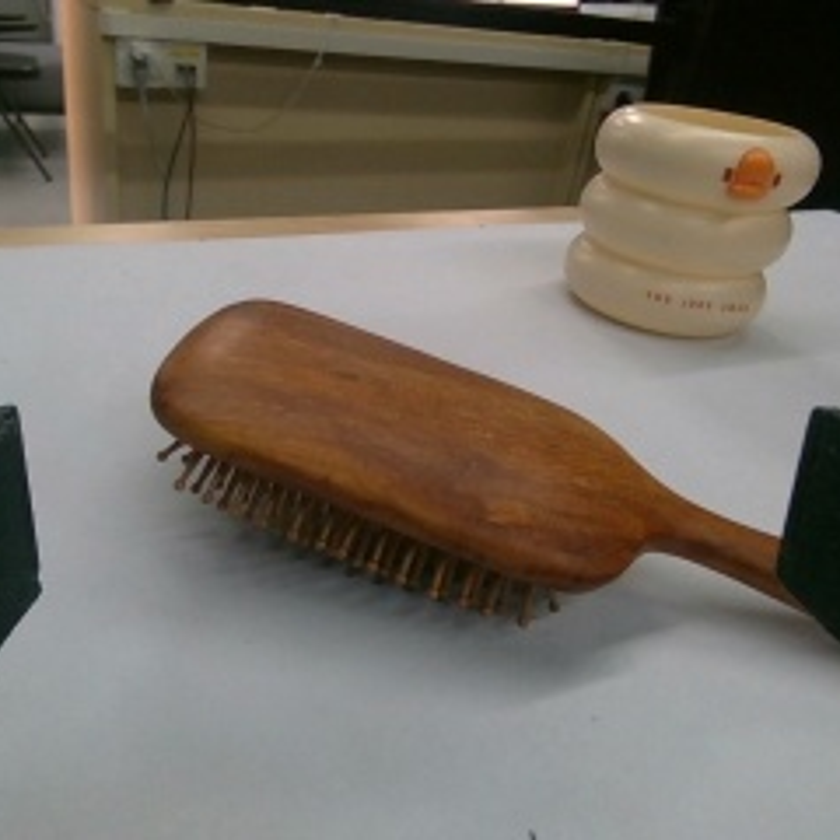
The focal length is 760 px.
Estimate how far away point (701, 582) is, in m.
0.222
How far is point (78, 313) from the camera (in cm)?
34.1
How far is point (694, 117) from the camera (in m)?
0.405
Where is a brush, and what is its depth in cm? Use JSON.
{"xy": [407, 449], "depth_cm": 18.5}
